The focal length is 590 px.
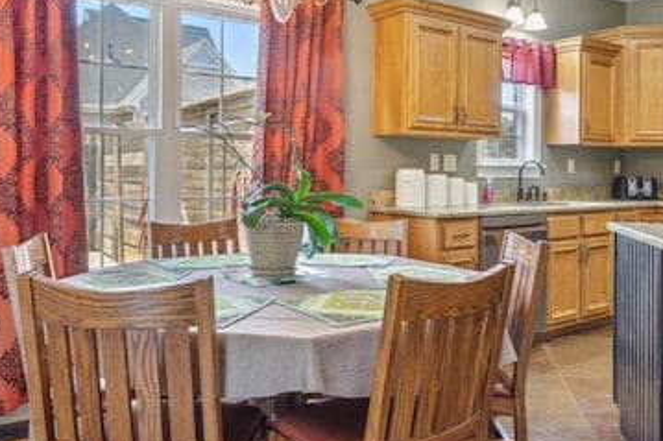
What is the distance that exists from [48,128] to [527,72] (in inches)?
141

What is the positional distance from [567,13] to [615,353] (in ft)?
11.4

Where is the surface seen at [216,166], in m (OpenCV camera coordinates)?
(-0.66, -0.32, 3.42)

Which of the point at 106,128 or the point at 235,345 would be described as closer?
the point at 235,345

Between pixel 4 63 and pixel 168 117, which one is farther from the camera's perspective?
pixel 168 117

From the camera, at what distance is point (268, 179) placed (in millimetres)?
3302

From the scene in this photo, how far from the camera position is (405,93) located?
3684 mm

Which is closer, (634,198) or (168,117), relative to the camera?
(168,117)

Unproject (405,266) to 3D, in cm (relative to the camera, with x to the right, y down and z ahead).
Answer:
(29, 17, 229)

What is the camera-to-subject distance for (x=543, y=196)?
16.1 feet

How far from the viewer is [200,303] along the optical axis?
1266 mm

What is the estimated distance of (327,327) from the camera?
149 centimetres

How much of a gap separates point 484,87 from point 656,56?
185 cm

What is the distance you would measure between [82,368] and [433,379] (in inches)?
30.4

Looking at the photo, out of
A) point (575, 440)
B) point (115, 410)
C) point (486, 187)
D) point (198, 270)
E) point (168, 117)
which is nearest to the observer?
point (115, 410)

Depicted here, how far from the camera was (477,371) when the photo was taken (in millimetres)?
1489

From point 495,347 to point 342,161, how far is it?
7.32ft

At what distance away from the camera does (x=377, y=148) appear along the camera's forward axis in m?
3.95

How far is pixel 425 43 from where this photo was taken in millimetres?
3700

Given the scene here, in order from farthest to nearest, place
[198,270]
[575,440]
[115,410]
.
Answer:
[575,440]
[198,270]
[115,410]

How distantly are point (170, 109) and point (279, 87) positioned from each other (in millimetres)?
611

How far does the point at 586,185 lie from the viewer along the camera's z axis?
532cm

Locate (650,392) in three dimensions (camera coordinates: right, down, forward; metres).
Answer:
(1.25, 0.67, 2.33)
